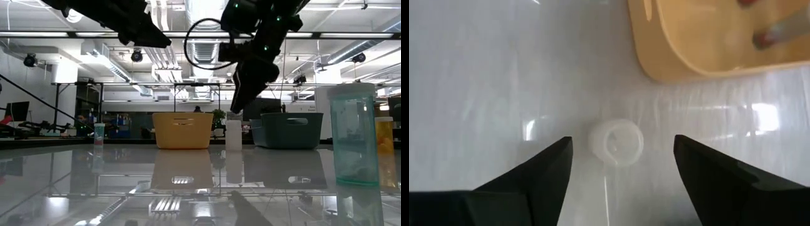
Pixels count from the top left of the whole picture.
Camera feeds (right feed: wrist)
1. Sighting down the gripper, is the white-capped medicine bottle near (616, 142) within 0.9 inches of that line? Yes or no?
no
